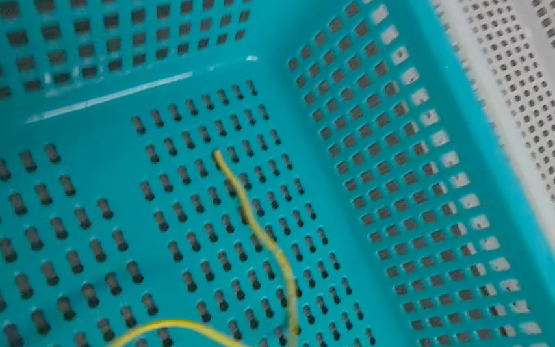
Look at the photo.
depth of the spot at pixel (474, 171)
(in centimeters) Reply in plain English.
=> From the lens, the spot at pixel (474, 171) is about 18.6 cm away.
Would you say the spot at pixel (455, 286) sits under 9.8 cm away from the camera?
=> No
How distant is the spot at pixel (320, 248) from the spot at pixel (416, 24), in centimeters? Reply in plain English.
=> The spot at pixel (320, 248) lies at a distance from the spot at pixel (416, 24) of about 12.6 cm.
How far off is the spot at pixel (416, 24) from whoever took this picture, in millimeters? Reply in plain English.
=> Looking through the camera, the spot at pixel (416, 24) is about 189 mm away.
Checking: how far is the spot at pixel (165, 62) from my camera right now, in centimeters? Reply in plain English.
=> The spot at pixel (165, 62) has a depth from the camera of 23.3 cm.
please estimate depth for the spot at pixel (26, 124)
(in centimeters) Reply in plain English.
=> The spot at pixel (26, 124) has a depth from the camera of 21.6 cm.
